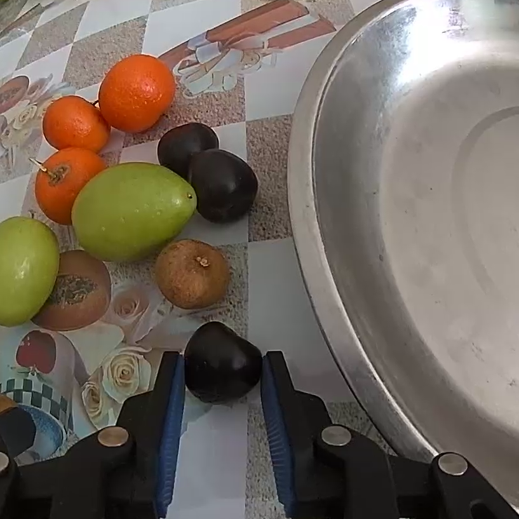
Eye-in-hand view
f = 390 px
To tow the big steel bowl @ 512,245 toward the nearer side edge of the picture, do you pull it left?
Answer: no
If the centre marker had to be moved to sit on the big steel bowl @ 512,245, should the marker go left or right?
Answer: right
